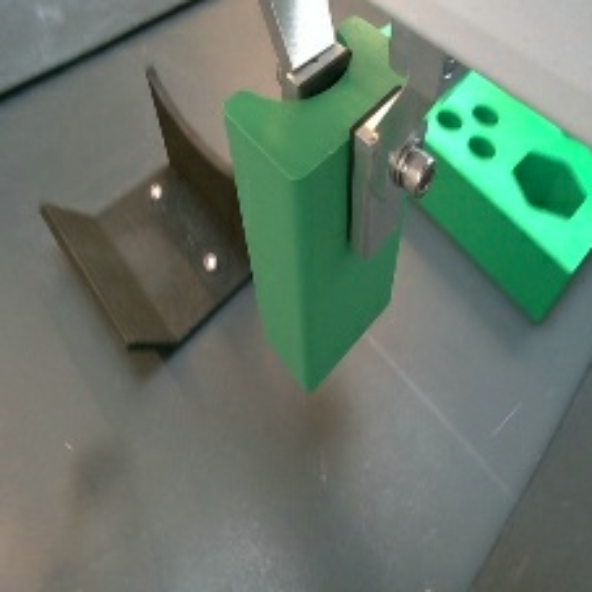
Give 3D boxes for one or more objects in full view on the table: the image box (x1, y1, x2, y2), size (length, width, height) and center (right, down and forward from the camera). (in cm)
black curved bracket: [42, 68, 250, 349], [11.7, 10.3, 5.5], [-10.3, -3.8, 29.9] cm

